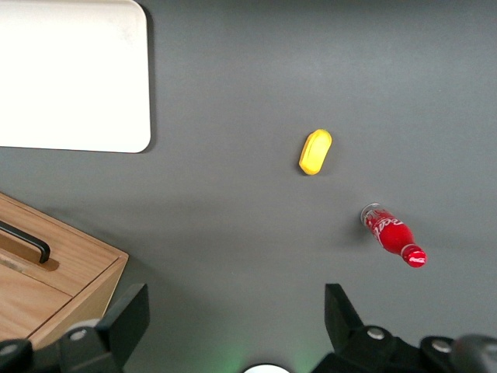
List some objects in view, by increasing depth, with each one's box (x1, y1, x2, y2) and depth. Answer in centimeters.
red soda bottle: [360, 204, 427, 267], 46.4 cm
wooden drawer box: [0, 194, 128, 348], 49.6 cm
yellow plastic object: [299, 129, 332, 175], 52.0 cm
white rectangular tray: [0, 0, 151, 152], 54.7 cm

